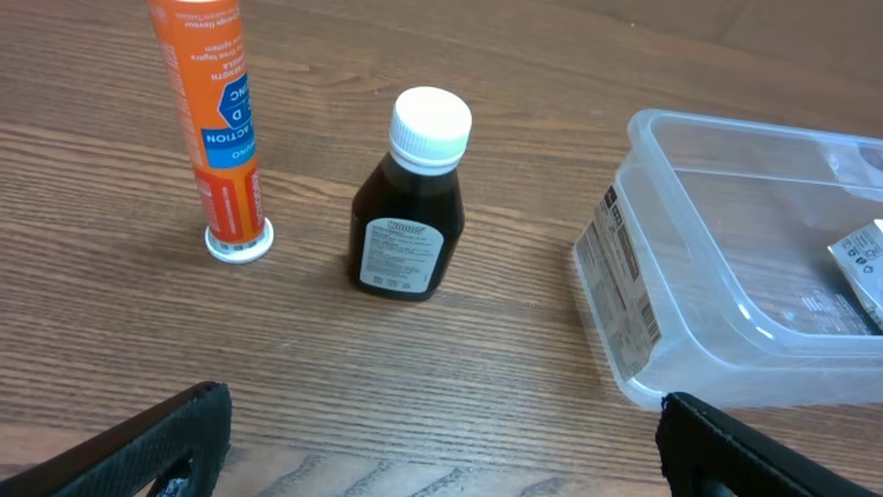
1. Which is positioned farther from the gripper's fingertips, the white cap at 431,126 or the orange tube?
The orange tube.
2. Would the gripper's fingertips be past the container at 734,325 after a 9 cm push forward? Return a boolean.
True
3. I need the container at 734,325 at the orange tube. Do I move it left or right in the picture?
Left.
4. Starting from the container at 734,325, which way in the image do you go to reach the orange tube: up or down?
Up.
